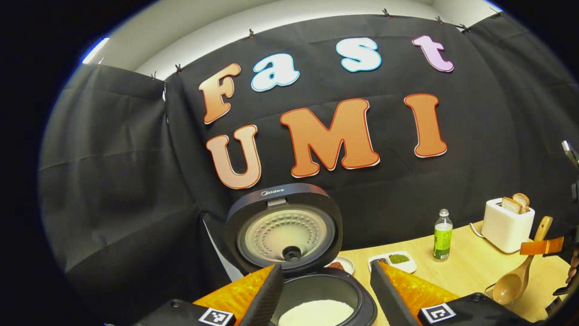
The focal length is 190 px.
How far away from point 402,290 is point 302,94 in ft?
2.676

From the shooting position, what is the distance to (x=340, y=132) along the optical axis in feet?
2.371

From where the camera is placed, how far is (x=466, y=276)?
0.272 metres

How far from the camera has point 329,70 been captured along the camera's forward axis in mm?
732

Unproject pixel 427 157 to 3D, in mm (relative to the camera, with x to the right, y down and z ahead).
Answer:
(546, -42, 618)

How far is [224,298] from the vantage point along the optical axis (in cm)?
8.0

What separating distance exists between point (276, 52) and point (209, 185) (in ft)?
2.848

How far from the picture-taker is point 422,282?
0.242 ft

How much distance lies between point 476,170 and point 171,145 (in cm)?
160.6

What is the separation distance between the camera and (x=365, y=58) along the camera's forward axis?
2.227ft

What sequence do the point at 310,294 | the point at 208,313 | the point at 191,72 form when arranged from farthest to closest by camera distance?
the point at 191,72 > the point at 310,294 > the point at 208,313

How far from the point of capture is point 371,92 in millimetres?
680

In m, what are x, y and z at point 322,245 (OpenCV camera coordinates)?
(0.069, 0.206, 0.380)

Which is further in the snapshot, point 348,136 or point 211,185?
point 211,185

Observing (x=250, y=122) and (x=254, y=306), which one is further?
(x=250, y=122)

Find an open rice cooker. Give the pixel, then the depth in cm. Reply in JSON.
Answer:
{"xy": [320, 320], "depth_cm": 29.2}

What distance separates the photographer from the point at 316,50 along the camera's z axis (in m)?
0.748

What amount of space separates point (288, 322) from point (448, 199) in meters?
0.798
